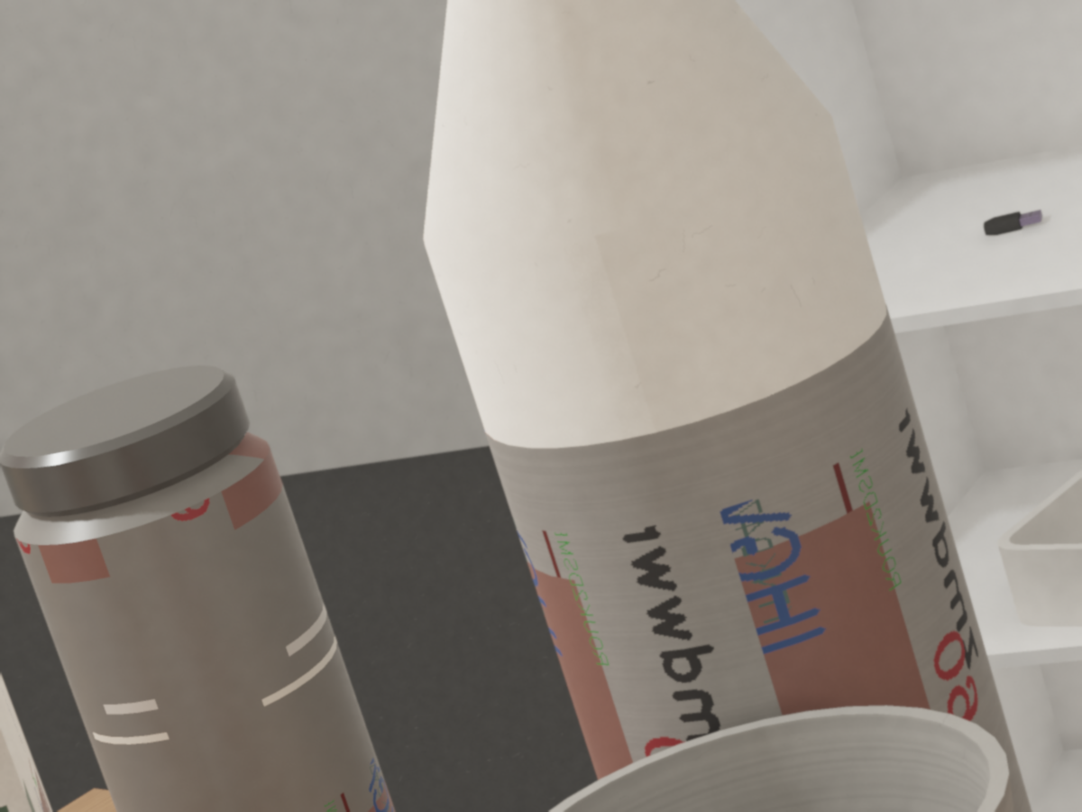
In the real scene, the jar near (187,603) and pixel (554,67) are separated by twenty-three centimetres, point to point.
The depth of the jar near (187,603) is seventy-five centimetres.
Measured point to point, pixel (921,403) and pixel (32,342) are one hundred seventy centimetres apart.
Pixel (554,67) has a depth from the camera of fifty-six centimetres.
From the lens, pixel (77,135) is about three hundred forty-six centimetres away.
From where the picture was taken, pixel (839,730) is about fifty-six centimetres away.
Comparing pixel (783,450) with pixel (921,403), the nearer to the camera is pixel (783,450).
